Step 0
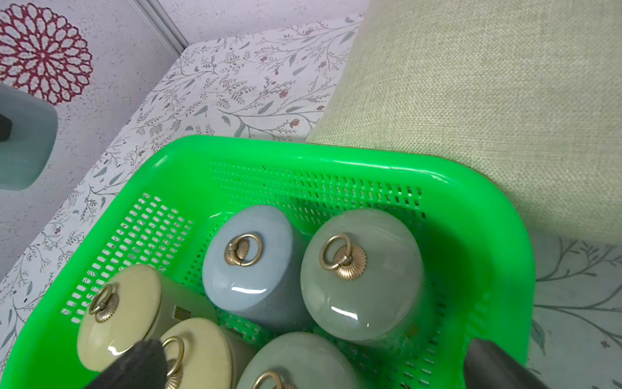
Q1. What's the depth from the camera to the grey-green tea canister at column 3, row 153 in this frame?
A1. 0.230 m

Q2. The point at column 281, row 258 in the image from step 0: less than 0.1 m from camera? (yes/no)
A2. No

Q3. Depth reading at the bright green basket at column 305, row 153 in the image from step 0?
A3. 0.270 m

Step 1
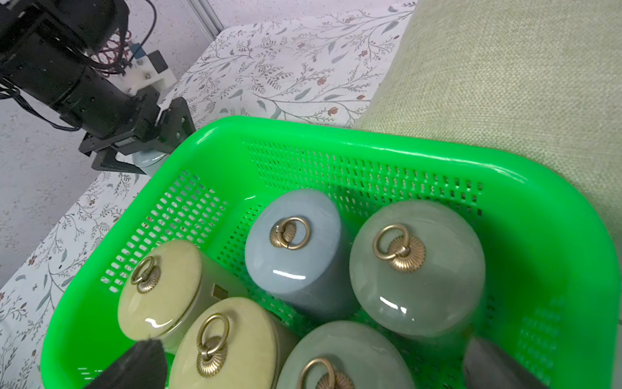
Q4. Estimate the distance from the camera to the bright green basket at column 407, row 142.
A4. 0.236 m

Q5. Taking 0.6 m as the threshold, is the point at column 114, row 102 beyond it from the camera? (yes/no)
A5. No

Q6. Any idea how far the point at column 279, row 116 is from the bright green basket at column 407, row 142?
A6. 0.299 m

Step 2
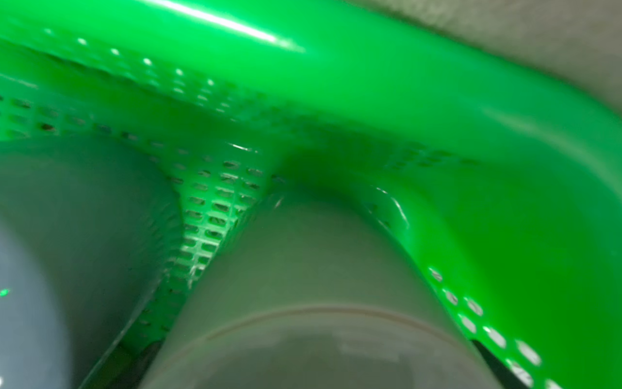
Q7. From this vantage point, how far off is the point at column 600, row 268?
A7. 0.083 m

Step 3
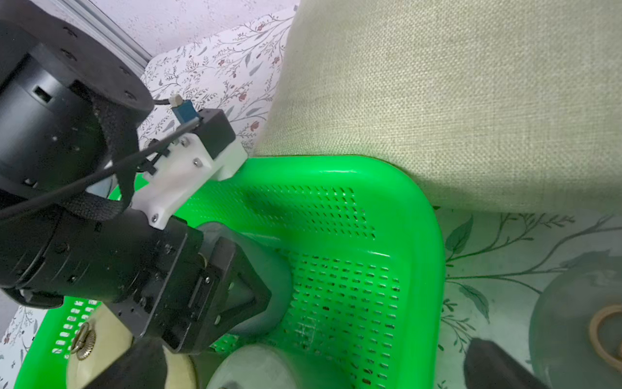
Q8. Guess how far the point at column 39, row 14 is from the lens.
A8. 0.126 m

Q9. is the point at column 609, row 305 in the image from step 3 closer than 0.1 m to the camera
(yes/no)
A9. No

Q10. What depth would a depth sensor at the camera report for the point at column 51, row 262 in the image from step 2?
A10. 0.078 m

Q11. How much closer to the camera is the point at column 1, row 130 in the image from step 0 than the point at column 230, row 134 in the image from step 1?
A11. 0.137 m

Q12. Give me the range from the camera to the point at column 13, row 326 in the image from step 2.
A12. 0.072 m

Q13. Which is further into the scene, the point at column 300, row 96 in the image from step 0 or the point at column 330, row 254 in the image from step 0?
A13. The point at column 300, row 96 in the image from step 0

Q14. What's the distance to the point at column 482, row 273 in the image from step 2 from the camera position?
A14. 0.125 m

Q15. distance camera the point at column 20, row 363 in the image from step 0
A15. 0.288 m

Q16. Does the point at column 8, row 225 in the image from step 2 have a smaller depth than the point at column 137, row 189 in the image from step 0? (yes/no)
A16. Yes

